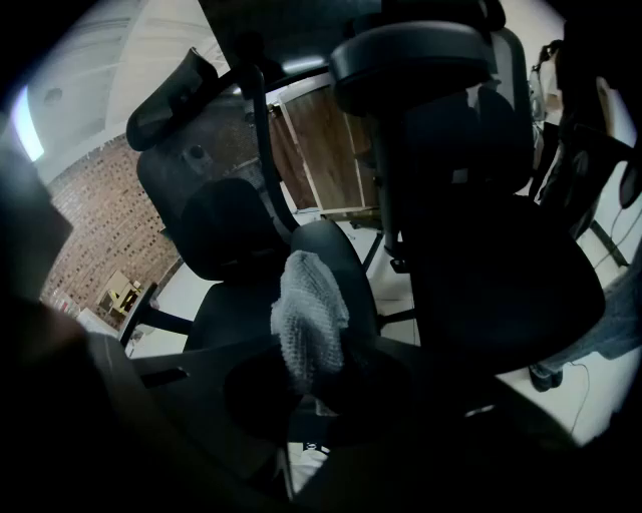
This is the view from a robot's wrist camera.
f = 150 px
[INFO] point [299, 376] distance from lens (centimetres): 6.6
[INFO] range to point [325, 368] (centimetres): 7.4
[INFO] depth reading for point [319, 354] (centimetres): 7.7
[INFO] spatial distance point [325, 368] to point [299, 376] (centimetres): 1.6
